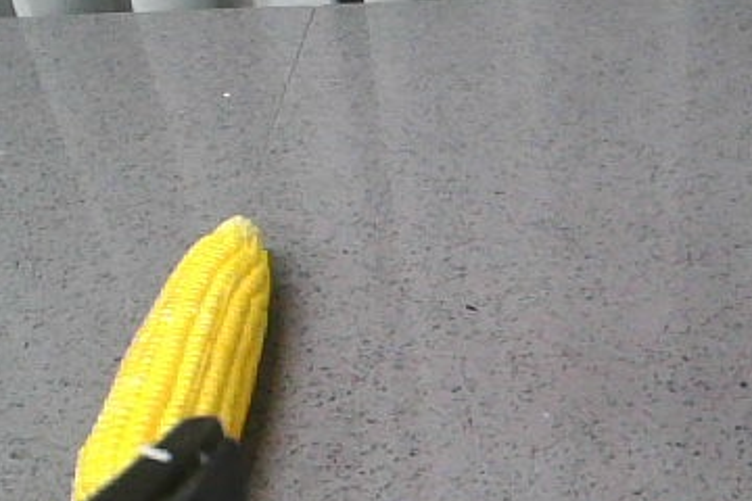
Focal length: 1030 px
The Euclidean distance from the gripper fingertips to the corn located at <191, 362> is 29 centimetres.
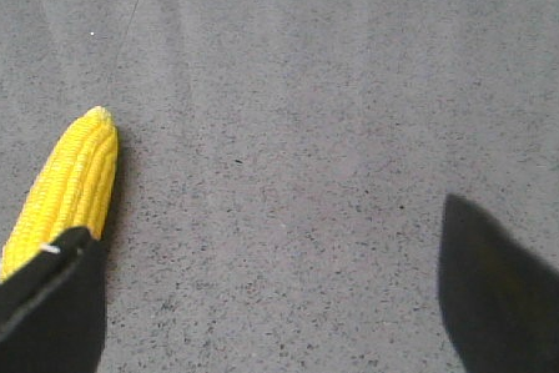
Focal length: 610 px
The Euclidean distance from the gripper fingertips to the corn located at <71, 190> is 29 centimetres.
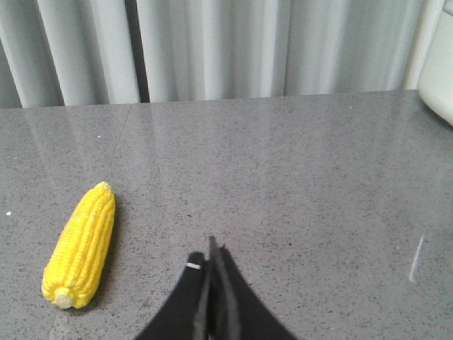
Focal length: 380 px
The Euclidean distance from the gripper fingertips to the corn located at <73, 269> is 26 centimetres.
